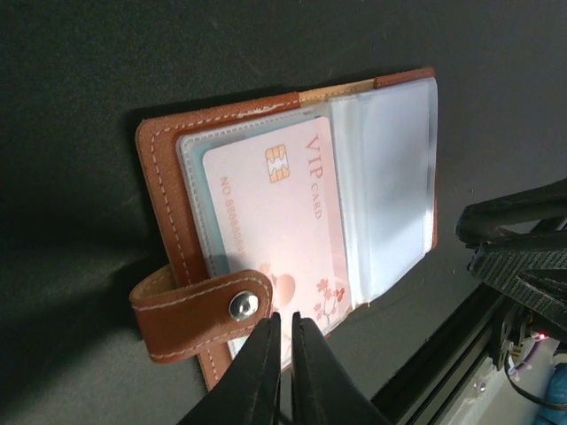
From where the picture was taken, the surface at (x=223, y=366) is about 11.7 centimetres away.
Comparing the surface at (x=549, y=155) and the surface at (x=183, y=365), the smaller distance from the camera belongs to the surface at (x=183, y=365).
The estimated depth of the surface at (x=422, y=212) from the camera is 18.6 centimetres.
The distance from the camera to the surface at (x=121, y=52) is 8.6 centimetres.
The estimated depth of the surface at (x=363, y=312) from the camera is 18.3 centimetres.
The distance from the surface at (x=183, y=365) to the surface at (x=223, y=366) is 1.3 centimetres.
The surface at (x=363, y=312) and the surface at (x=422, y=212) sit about 6.1 centimetres from each other.
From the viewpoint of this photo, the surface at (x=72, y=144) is 8.3 centimetres away.
